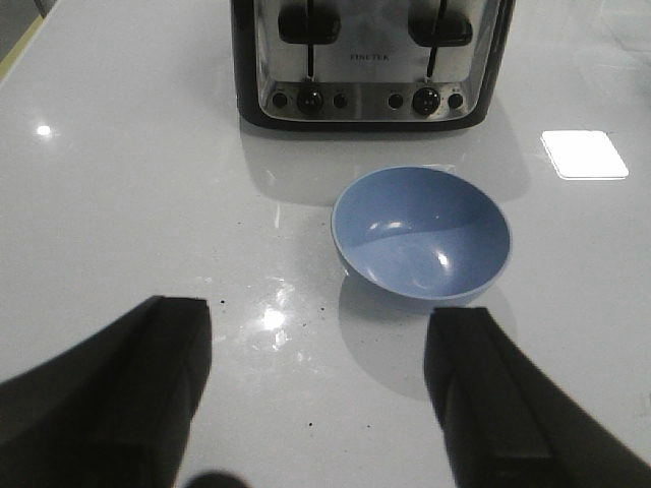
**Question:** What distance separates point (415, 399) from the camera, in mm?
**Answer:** about 343 mm

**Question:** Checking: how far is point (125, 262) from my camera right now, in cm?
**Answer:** about 41.5 cm

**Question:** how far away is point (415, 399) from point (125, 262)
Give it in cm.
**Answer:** about 25.4 cm

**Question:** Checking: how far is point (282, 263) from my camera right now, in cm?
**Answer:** about 41.8 cm

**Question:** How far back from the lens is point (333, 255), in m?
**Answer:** about 0.426 m

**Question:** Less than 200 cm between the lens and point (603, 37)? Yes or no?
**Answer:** yes

